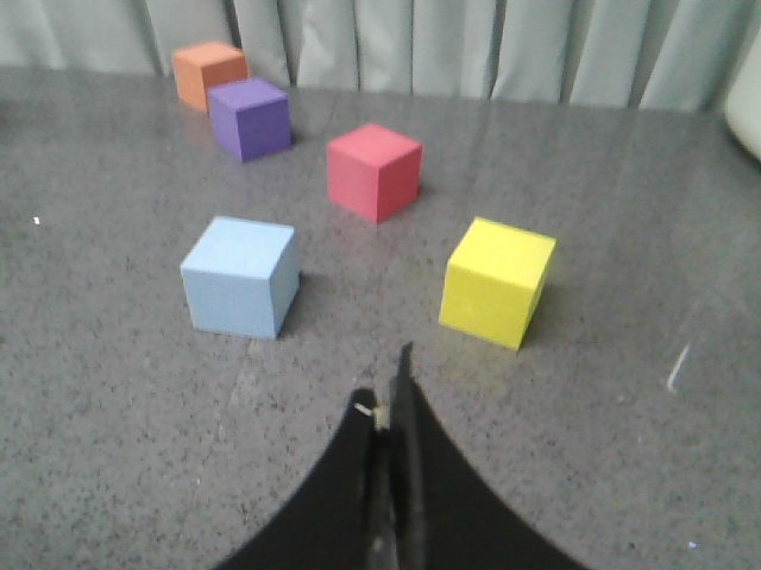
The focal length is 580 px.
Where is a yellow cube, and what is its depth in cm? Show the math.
Position in the image: (497, 266)
Edge pixels: (477, 335), (509, 227)
Span in the image = √((509 - 477)² + (335 - 227)²) = 113 px
Real span ≈ 8.1 cm
Distance = focal length · real span / span in the image = 580 · 8.1 / 113 = 41.6 cm
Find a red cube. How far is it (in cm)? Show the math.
Position in the image: (373, 160)
Edge pixels: (327, 153), (417, 190)
Span in the image = √((417 - 327)² + (190 - 153)²) = 97 px
Real span ≈ 9.0 cm
Distance = focal length · real span / span in the image = 580 · 9.0 / 97 = 53.8 cm
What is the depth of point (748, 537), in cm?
31.2
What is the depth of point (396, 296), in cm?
45.0
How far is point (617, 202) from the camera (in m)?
0.57
